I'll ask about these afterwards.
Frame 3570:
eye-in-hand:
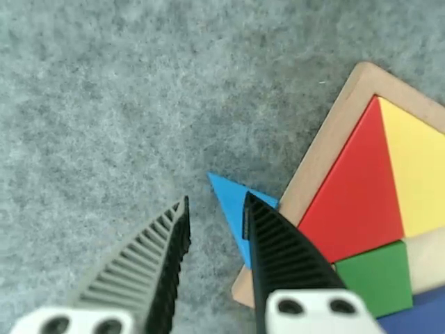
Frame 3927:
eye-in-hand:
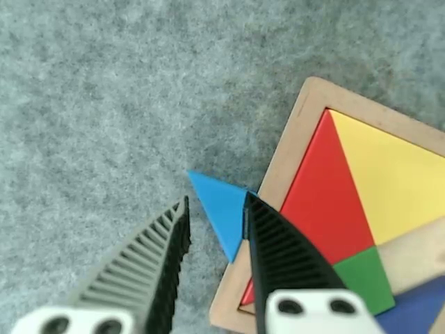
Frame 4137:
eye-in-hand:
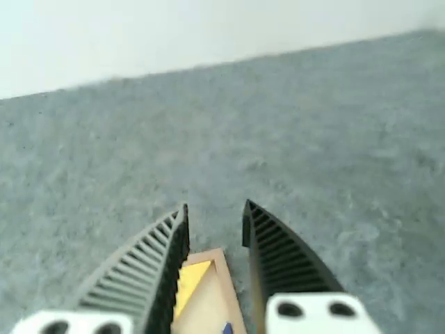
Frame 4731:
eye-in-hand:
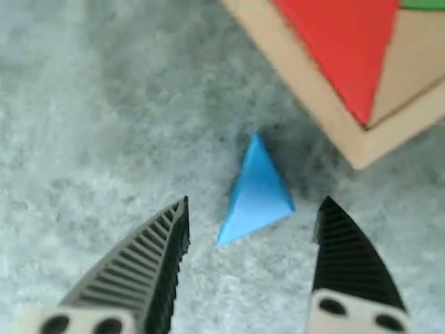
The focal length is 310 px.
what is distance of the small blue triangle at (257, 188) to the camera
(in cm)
11.4 centimeters, roughly.
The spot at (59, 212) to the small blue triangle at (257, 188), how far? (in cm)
It's about 8.9 centimeters.
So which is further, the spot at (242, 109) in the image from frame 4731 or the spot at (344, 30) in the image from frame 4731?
I'd go with the spot at (242, 109) in the image from frame 4731.
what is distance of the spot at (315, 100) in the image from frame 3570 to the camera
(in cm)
It's about 14.0 centimeters away.
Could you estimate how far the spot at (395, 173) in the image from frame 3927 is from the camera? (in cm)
Close to 13.8 centimeters.
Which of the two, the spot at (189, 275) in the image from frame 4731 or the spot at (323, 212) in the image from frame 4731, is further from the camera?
Farther: the spot at (189, 275) in the image from frame 4731
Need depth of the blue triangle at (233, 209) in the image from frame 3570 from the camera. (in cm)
Roughly 13.9 centimeters from the viewpoint.
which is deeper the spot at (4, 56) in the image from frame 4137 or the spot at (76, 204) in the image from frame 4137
The spot at (4, 56) in the image from frame 4137 is the farther one.
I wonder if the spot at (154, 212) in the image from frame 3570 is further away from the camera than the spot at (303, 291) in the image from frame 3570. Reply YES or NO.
YES
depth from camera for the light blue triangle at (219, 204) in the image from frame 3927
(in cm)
13.6 centimeters from the camera.
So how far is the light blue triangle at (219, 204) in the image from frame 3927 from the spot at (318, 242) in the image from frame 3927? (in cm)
Estimated: 4.8 centimeters.
